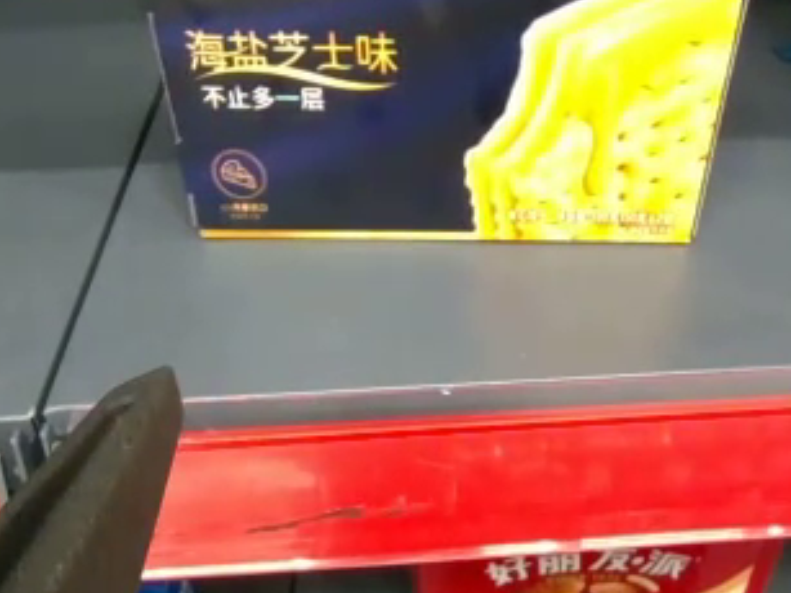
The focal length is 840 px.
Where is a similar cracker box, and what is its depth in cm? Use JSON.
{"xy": [454, 91], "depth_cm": 23.1}
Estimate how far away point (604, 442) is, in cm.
22.0
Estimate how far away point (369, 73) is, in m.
0.228
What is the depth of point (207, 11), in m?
0.219
